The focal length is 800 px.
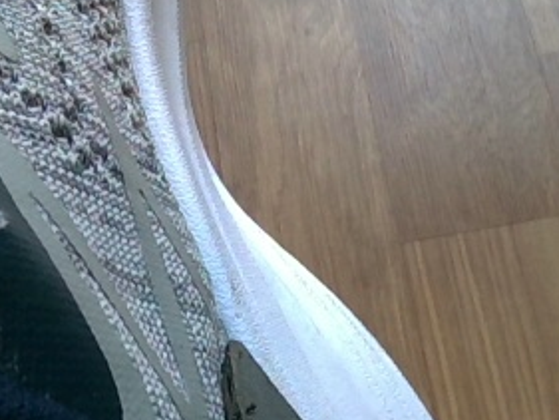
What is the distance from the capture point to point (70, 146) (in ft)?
0.282

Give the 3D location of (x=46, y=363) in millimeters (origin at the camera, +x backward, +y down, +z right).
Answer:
(-66, 13, -20)

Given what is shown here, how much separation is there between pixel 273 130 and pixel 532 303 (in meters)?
0.203

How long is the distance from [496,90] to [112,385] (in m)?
0.522

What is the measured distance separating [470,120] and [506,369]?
163mm

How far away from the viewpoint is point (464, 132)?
0.553 meters

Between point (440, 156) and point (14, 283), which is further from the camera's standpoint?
point (440, 156)

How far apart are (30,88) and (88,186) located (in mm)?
13

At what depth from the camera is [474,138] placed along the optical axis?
550 mm

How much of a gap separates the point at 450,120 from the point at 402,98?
0.035 m

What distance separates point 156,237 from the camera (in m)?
0.093

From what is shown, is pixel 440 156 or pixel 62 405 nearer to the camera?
pixel 62 405

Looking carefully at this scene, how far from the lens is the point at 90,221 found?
0.269 ft

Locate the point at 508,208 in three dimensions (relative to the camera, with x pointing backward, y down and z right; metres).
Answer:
(-0.536, -0.002, 0.143)

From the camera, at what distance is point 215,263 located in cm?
12.4

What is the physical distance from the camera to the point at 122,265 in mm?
82

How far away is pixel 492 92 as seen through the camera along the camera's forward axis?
55.9cm

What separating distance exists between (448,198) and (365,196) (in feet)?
0.173

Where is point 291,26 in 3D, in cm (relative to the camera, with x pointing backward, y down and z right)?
(-60.3, -13.8, 0.8)

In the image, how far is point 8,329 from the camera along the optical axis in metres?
0.064
